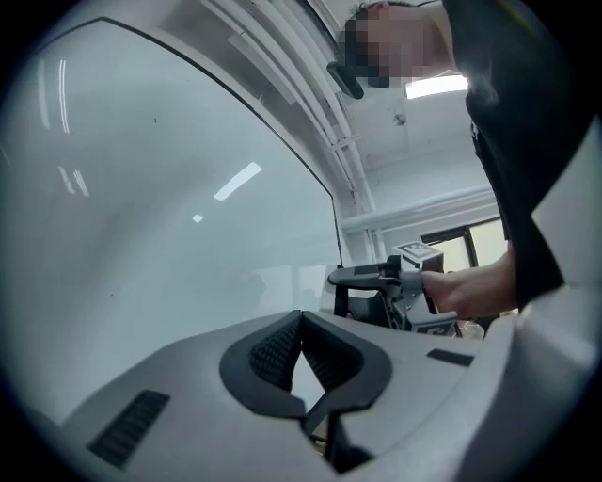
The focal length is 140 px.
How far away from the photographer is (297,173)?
0.496 metres

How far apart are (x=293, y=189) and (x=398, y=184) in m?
2.414

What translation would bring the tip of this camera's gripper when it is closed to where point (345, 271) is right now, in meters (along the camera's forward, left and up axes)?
(0.105, -0.063, 0.005)

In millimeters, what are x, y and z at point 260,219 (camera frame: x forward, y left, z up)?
(293, 87, 44)

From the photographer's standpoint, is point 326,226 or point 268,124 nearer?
point 268,124

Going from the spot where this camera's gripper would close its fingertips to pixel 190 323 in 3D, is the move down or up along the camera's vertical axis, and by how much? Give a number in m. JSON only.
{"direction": "down", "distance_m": 0.054}

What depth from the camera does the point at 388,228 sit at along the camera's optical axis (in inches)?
82.99

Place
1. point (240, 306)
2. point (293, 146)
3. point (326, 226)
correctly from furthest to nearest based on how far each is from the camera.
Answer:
point (293, 146), point (326, 226), point (240, 306)

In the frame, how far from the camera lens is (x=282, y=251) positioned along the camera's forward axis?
1.100 feet

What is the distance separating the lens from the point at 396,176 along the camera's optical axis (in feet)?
6.720

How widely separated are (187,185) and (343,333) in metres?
0.257

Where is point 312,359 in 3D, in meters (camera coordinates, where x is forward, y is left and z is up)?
(0.083, -0.008, -0.084)

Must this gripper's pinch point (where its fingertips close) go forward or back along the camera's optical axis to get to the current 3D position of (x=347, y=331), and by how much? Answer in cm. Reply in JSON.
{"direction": "back", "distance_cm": 3.9}

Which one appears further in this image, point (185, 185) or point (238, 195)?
point (238, 195)

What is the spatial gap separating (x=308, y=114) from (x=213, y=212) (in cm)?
151.1

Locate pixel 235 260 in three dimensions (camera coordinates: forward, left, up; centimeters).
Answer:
(22.4, 10.9, -3.3)

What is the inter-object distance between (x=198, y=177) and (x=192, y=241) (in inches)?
4.16

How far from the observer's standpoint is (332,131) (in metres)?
1.331

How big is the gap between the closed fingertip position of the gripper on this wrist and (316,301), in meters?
0.340

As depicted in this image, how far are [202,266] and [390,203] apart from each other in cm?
251.5

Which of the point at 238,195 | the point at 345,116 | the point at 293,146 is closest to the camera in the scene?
the point at 238,195

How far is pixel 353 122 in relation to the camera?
1695mm

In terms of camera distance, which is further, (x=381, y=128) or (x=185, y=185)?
(x=381, y=128)

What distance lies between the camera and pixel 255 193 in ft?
0.966

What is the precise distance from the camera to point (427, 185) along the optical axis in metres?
1.756

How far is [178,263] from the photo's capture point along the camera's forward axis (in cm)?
14.8

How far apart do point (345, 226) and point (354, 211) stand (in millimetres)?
550
